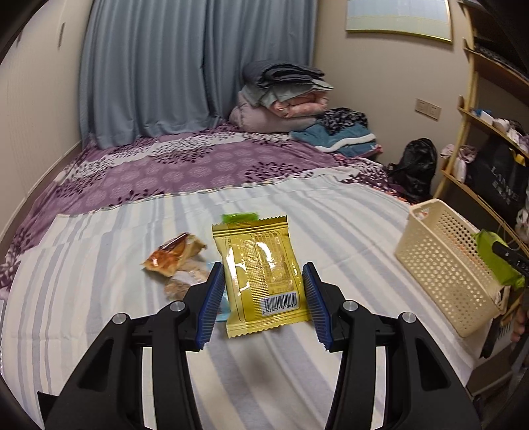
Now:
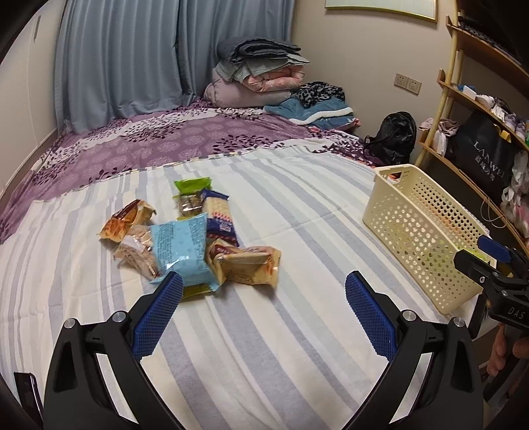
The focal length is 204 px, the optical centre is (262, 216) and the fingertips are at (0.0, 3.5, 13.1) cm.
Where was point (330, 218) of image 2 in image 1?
[367, 253]
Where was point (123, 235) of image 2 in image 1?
[175, 269]
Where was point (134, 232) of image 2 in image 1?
[187, 268]
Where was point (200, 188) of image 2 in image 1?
[249, 224]
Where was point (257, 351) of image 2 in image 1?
[311, 377]
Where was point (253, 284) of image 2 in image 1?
[306, 319]
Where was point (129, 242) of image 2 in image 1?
[185, 278]
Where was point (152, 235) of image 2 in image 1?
[207, 271]
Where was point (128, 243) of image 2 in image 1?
[183, 280]
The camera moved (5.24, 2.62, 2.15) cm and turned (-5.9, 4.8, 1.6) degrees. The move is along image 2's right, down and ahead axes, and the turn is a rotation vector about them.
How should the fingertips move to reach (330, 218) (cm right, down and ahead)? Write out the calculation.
In image 1: (367, 253)
Lens distortion: too large to triangulate
Depth by eye: about 35.9 cm
Right of the camera: about 12.4 cm
Down from the camera: about 0.2 cm
Offset = (right, down, depth) - fingertips = (12.4, 0.2, 35.9) - (0.0, 3.5, 13.1) = (12.4, -3.3, 22.8) cm
If I closed now, would that point be between the fingertips? no
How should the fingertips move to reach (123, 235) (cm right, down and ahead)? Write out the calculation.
In image 1: (175, 269)
Lens distortion: too large to triangulate
Depth by eye: about 24.6 cm
Right of the camera: about -20.2 cm
Down from the camera: about 2.7 cm
Offset = (right, down, depth) - fingertips = (-20.2, 2.7, 24.6) - (0.0, 3.5, 13.1) = (-20.2, -0.8, 11.5) cm
If I closed now, would that point be between the fingertips? no
